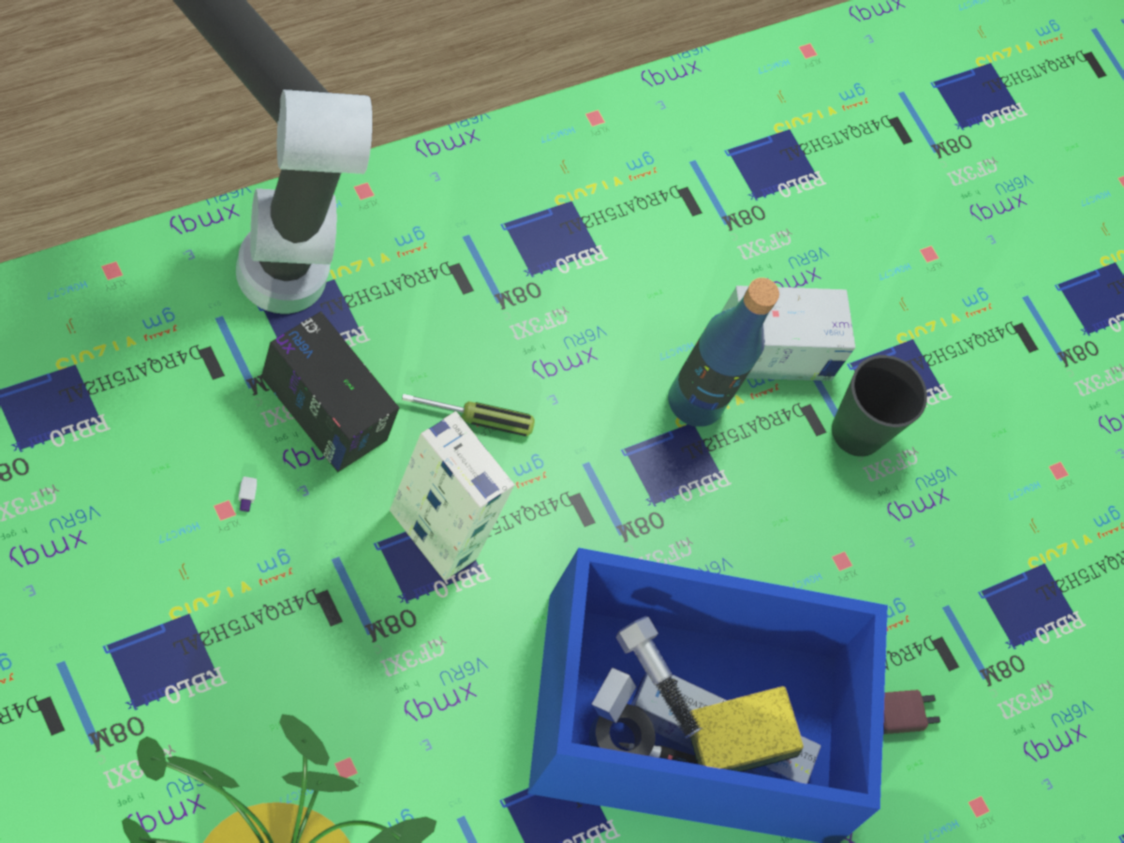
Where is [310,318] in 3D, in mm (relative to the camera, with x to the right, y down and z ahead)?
(-240, -98, 2272)

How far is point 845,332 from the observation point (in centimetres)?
240.4

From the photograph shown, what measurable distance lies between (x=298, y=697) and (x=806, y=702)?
49.1 cm

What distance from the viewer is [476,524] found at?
216.0 centimetres

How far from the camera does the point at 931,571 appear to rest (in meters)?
2.39

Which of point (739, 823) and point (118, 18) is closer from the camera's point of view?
point (739, 823)

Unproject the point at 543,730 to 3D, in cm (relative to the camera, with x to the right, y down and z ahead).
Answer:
(-1.7, 28.3, 217.7)

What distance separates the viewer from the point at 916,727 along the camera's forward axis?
2.30 m

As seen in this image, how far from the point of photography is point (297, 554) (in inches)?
88.42

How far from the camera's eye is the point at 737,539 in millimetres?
2360

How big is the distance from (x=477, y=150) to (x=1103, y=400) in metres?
0.72

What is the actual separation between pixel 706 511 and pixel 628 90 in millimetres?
496

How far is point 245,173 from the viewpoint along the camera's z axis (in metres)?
3.20

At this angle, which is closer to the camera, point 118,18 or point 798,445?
point 798,445

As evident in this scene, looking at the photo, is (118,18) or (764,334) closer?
(764,334)

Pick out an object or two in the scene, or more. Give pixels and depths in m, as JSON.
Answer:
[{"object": "screwdriver", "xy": [485, 415], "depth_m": 2.332}, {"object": "block", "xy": [613, 695], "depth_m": 2.175}]

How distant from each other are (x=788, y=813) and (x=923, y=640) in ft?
0.91

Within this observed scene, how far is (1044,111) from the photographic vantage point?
2686mm
